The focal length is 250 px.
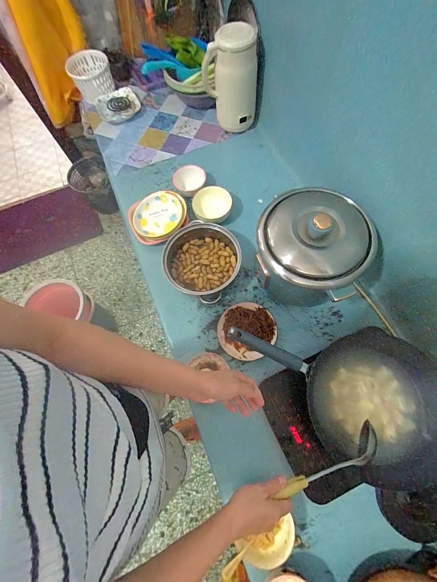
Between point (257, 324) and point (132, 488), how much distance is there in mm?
509

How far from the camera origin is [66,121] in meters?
1.196

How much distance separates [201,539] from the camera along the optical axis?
0.337m

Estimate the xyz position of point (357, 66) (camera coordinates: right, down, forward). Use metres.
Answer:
(0.346, -0.559, 0.627)

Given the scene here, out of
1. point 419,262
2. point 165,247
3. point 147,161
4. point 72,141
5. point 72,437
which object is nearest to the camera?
point 72,437

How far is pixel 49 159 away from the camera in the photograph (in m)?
1.824

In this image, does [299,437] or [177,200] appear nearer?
[299,437]

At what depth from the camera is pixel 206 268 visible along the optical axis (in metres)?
0.795

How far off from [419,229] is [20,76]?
159.4 centimetres

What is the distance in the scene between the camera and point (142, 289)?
56.87 inches

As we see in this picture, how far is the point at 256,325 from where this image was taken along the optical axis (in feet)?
2.421

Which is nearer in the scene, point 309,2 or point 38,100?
point 309,2

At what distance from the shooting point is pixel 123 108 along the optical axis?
1.069 m

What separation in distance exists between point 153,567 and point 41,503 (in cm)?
22.9

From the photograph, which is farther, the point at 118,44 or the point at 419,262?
the point at 118,44

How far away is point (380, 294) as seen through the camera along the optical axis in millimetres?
745

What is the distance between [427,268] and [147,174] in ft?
3.126

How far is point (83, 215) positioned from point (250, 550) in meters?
1.820

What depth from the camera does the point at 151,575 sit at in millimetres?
303

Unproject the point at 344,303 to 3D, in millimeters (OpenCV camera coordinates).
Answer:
(381, 38, 763)

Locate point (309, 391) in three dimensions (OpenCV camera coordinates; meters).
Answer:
(0.233, 0.257, 0.644)

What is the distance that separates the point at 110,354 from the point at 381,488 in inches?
26.94

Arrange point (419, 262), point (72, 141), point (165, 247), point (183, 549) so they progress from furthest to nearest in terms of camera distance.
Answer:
point (72, 141)
point (165, 247)
point (419, 262)
point (183, 549)
